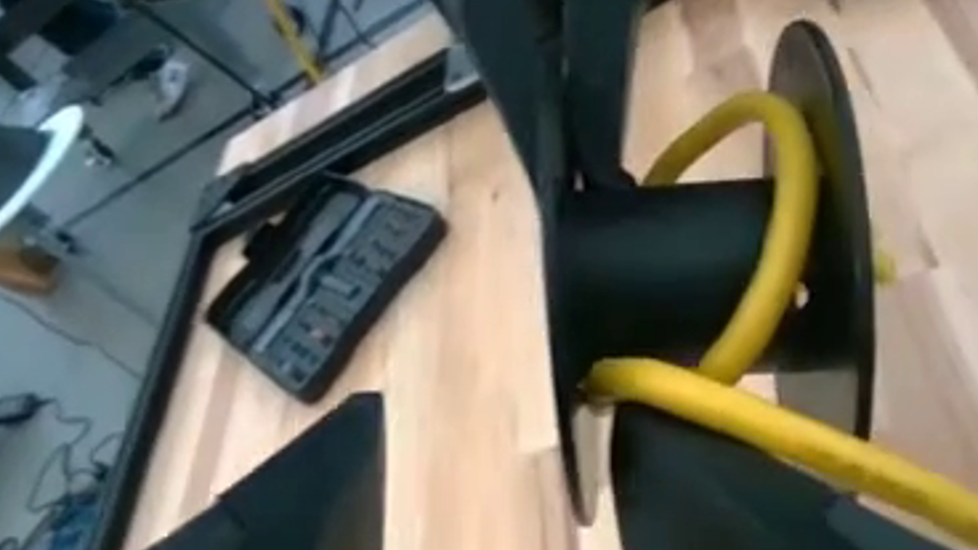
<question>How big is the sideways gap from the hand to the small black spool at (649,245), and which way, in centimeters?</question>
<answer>Right by 2.0 centimeters</answer>
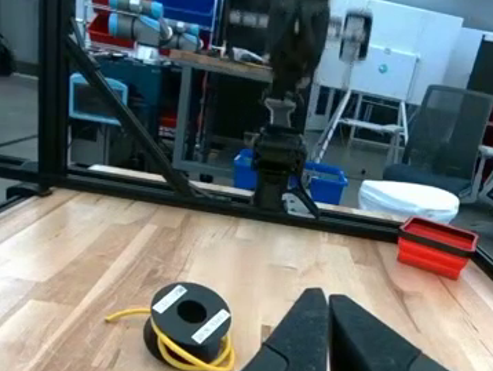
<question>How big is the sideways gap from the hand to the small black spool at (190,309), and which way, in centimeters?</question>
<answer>Left by 9.3 centimeters</answer>
